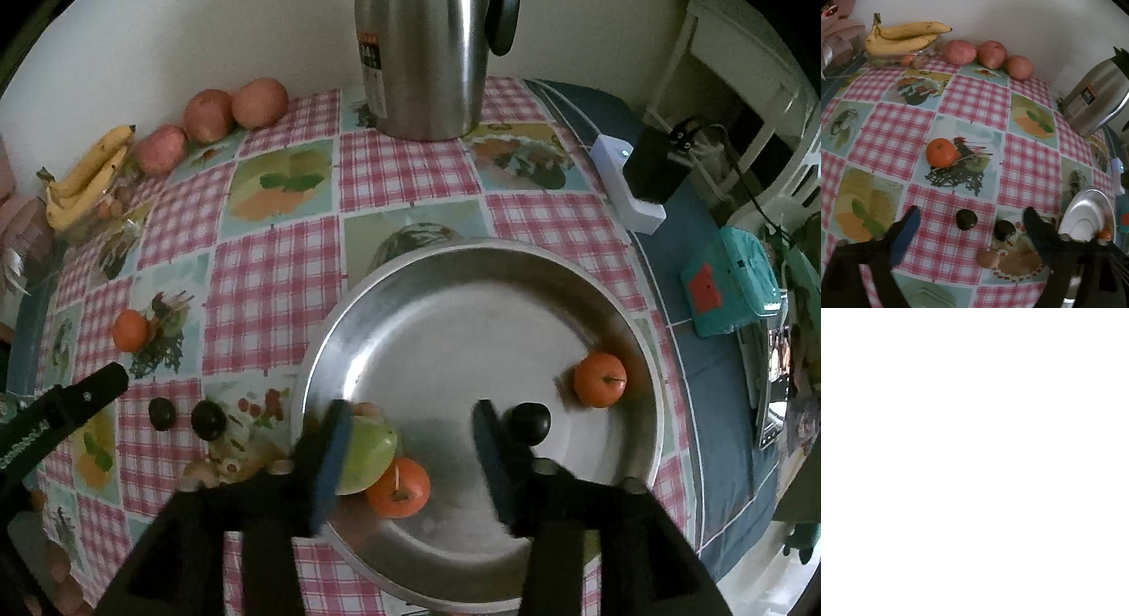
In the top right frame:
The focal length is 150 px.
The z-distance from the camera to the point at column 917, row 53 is 23.9 cm.
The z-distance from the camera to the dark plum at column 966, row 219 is 16.0 cm.
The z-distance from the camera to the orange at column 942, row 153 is 17.7 cm.
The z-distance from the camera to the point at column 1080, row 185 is 24.3 cm.
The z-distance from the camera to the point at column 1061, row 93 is 37.8 cm.
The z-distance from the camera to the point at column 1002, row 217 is 18.8 cm.
